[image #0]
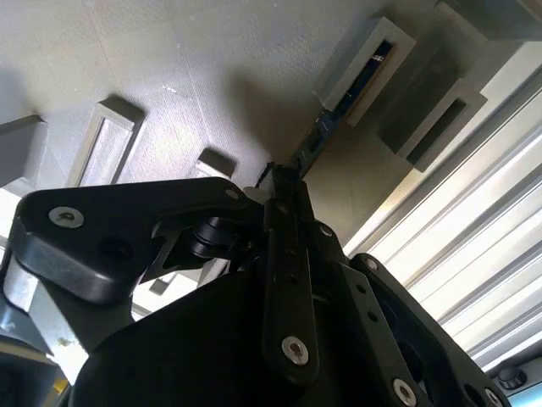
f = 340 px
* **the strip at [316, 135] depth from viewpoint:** 5.7 inches
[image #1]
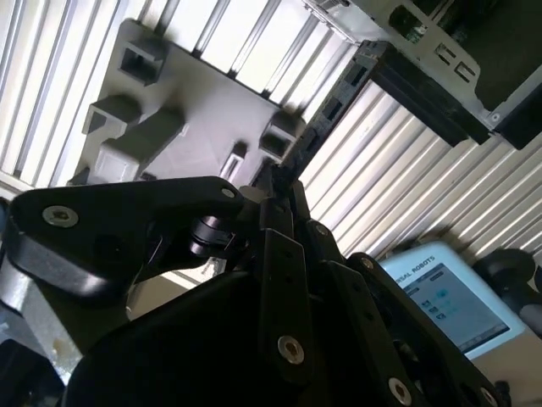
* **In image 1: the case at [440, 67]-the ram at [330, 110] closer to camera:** the ram
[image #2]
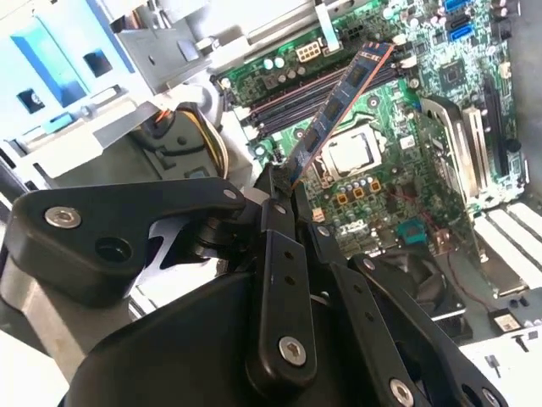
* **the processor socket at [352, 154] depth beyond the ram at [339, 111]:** 7.5 inches
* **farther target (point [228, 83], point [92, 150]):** point [228, 83]
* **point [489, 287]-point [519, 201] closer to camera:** point [489, 287]
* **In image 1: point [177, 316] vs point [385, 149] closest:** point [177, 316]
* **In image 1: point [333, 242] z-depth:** 4.8 inches
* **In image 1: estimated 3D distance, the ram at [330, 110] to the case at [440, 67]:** 3.0 inches
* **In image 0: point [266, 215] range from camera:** 4.5 inches
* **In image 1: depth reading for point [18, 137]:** 14.8 inches
